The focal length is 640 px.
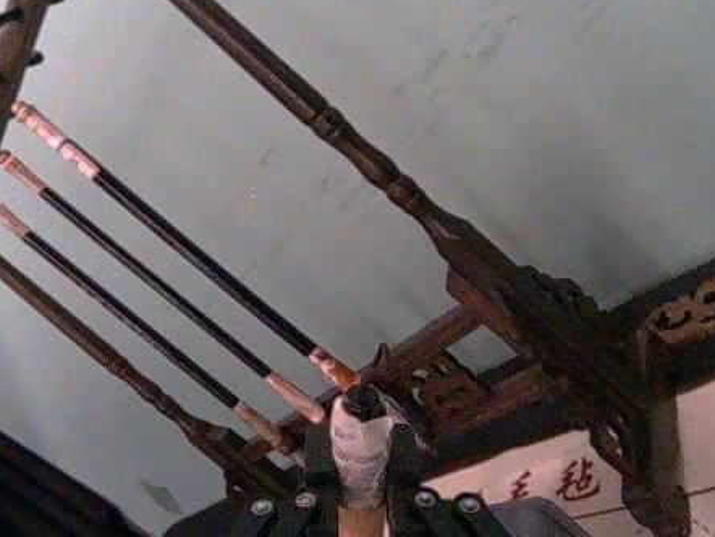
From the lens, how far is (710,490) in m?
0.254

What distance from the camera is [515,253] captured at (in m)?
0.400

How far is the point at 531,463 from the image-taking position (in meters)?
0.353

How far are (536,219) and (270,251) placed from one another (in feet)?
0.647

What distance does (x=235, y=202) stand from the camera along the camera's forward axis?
0.457 m

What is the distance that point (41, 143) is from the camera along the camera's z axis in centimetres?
48.5

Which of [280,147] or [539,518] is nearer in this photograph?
[539,518]

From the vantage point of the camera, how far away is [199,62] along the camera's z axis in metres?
0.388

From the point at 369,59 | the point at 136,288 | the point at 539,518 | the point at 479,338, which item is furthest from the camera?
the point at 136,288

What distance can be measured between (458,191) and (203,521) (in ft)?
2.002

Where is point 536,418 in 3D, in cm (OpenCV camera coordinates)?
(10.3, 8.7, 37.8)

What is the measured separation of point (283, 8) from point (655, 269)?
0.258 m

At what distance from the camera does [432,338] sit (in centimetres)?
30.2

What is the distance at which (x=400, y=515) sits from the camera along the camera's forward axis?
0.495 feet

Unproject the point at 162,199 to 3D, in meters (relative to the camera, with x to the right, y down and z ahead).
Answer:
(-0.149, -0.053, 0.480)

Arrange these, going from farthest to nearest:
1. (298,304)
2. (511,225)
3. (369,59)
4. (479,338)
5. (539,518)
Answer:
(298,304)
(479,338)
(511,225)
(369,59)
(539,518)

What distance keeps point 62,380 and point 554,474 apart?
616 millimetres

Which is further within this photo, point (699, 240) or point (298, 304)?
point (298, 304)

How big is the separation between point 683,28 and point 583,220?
0.117 m

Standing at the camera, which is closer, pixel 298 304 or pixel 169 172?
pixel 169 172

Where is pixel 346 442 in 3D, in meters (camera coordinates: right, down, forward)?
(-0.003, 0.041, 0.153)

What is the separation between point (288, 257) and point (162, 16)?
0.188 m

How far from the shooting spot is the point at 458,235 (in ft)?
0.851
